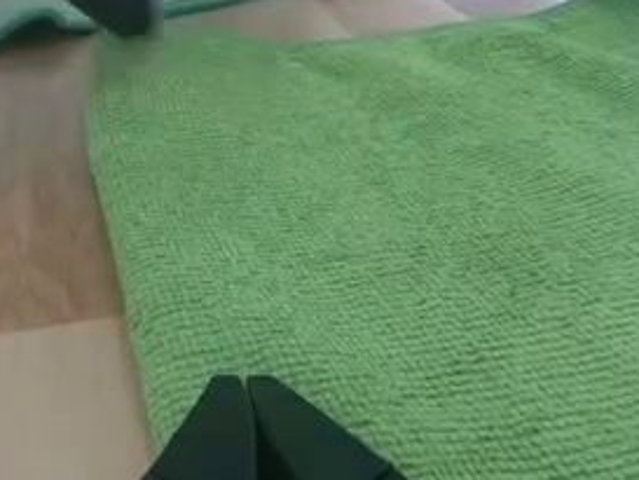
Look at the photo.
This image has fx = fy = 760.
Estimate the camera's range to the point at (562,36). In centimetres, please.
25.0 cm
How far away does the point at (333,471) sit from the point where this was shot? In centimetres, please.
7.5 cm
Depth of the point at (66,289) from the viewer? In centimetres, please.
14.8 cm
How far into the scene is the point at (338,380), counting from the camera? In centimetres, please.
12.8 cm
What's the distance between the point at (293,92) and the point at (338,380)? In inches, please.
4.3 in
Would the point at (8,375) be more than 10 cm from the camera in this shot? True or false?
true
